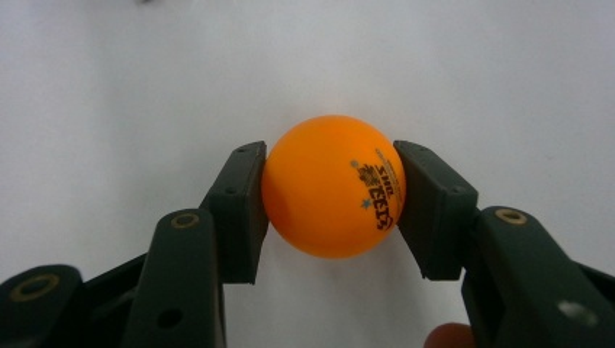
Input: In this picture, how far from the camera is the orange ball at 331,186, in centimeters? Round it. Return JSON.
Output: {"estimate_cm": 8}
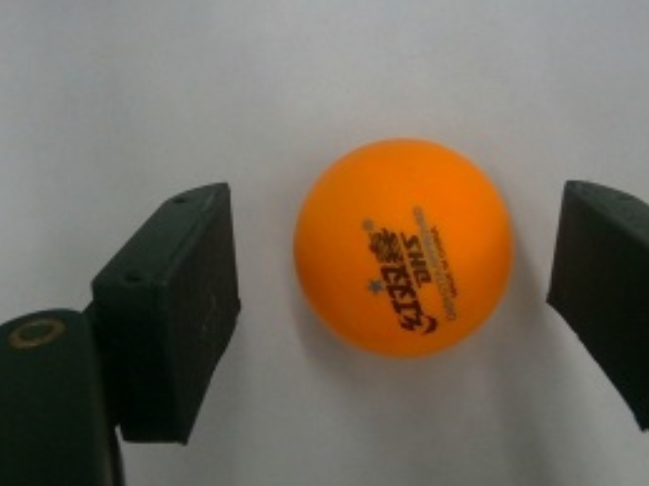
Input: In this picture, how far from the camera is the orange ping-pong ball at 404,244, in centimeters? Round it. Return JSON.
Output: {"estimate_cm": 8}
